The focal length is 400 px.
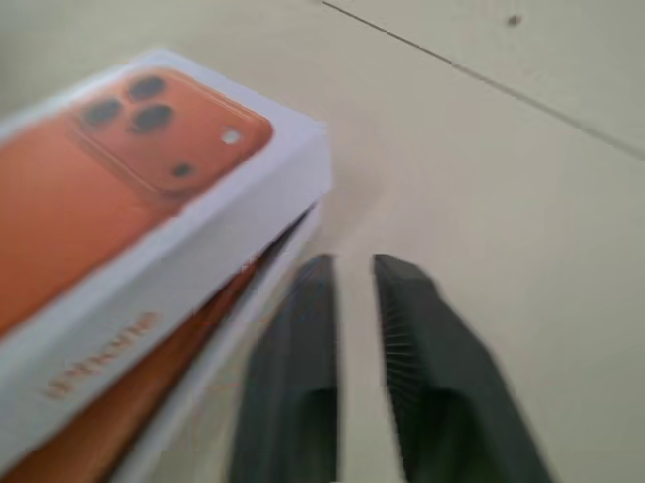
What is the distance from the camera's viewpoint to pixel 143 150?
0.429ft

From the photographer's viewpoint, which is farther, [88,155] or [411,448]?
[88,155]

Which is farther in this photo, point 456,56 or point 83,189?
point 456,56

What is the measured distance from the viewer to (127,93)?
0.15 metres

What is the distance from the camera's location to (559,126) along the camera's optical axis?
0.20 meters

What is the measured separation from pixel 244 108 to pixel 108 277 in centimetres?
7.5

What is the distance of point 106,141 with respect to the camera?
134 mm

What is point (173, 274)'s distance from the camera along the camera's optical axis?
0.11 metres

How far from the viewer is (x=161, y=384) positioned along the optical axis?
0.369 ft

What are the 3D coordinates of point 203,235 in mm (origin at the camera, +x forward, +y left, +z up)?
(113, 33, 2)

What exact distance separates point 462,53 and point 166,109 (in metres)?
0.17

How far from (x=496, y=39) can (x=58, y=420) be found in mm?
266

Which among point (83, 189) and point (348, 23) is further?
point (348, 23)

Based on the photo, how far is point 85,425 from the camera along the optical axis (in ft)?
0.34

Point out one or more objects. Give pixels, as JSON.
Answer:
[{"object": "white box", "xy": [203, 404]}]

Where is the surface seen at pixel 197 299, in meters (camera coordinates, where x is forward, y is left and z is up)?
(0.121, 0.037, -0.018)

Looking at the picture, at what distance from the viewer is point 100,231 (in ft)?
0.36

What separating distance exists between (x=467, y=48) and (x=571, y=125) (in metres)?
0.07
